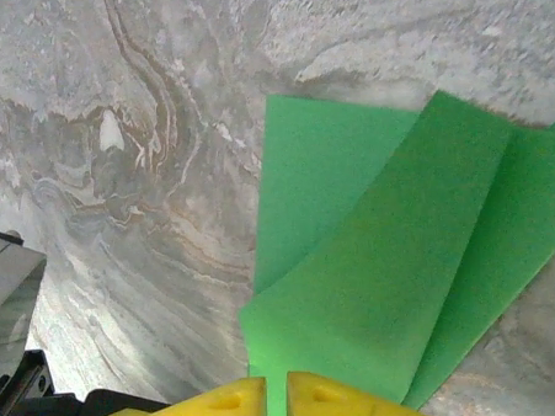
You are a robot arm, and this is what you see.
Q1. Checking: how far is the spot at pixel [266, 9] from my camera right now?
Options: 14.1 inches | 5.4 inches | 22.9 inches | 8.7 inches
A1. 5.4 inches

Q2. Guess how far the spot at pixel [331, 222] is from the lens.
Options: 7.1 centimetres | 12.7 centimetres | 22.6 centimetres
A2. 12.7 centimetres

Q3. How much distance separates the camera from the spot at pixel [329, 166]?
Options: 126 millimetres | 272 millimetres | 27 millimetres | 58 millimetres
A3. 126 millimetres

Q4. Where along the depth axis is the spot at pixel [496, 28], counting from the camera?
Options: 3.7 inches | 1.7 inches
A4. 3.7 inches

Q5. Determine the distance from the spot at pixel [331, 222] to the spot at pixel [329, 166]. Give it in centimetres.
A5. 1.5 centimetres.

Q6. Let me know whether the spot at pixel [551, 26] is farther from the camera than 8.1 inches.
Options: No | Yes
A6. No

